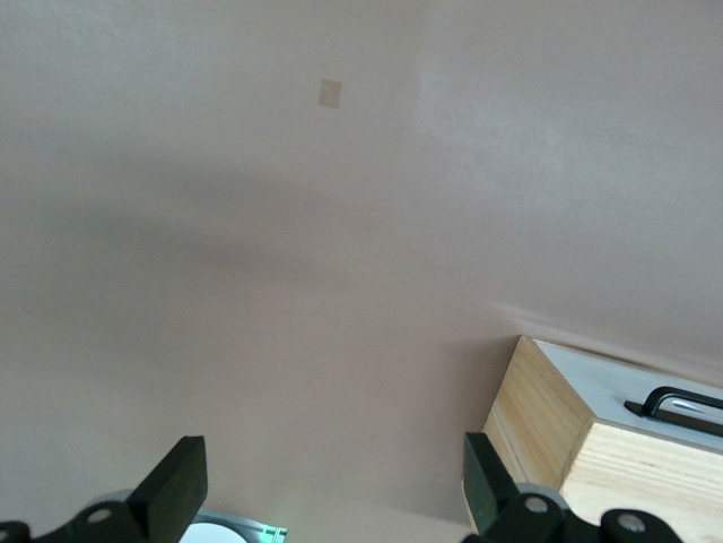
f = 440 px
**Question:** What's the distance to the point at (35, 510) from the camera position? Tell me briefly.
**Answer:** Its depth is about 69.1 cm.

**Question:** Check whether the point at (641, 98) lies at a greater depth than the point at (268, 494). (yes/no)
**Answer:** no

**Question:** I'd like the distance from the camera to the point at (116, 246). Tell me briefly.
**Answer:** Close to 57.3 cm.

**Question:** I want to know how far the point at (703, 256) is from the camera. Tell me briefly.
**Answer:** It's roughly 56.9 cm from the lens.

**Question:** How far off is the point at (437, 212) from whoever took this picture? Tell me briefly.
**Answer:** Somewhere near 55.7 cm.

